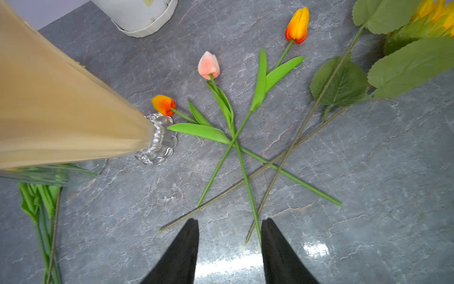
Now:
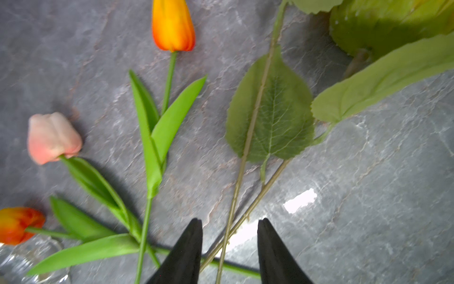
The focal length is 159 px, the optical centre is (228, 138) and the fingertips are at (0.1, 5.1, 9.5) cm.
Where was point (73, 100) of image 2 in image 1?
[221, 53]
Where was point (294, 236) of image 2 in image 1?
[336, 164]
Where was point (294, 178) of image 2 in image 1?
[344, 127]
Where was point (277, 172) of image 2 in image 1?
[335, 114]
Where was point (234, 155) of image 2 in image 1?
[308, 104]
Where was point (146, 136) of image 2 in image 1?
[263, 76]
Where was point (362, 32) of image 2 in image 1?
[402, 45]
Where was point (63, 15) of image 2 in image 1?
[233, 15]
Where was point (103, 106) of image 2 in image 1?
[236, 60]
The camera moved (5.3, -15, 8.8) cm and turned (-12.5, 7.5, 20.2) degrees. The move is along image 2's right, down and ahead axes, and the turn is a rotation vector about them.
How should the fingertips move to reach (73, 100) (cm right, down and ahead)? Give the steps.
Same point in image 1: (221, 53)
Lens distortion: small, but non-square pixels can throw off triangulation
Depth ≈ 16.7 cm
Right of the camera ≈ -16.3 cm
Down from the camera ≈ -3.7 cm
Offset = (right, down, depth) − fingertips = (-16.3, -3.7, 16.7) − (0.1, 5.1, 9.5) = (-16.4, -8.8, 7.2) cm
If I closed now, would that point be between the fingertips? no
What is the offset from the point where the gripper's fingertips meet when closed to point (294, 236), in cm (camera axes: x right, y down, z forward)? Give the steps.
Same point in image 1: (336, 164)
Lens distortion: small
Corrected for the turn = (336, 164) rotated by (12.5, -7.5, -20.2) degrees = (306, 96)
Parallax in y = 96 − 236 = -140 px
Pixels from centre = 96 − 138 = -42 px
Depth = (focal length × move down − pixels from centre × move ahead) ÷ parallax = (159 × (-15) − (-42) × 8.8) ÷ (-140) = (-2385 − (-369.6)) ÷ (-140) = -2015.4 ÷ (-140) = 14.4 cm
Right of the camera ≈ 6.0 cm
Down from the camera ≈ 8.3 cm
Offset = (right, down, depth) − fingertips = (6.0, 8.3, 14.4) − (0.1, 5.1, 9.5) = (5.9, 3.2, 4.9) cm
If I closed now, would that point be between the fingertips? no
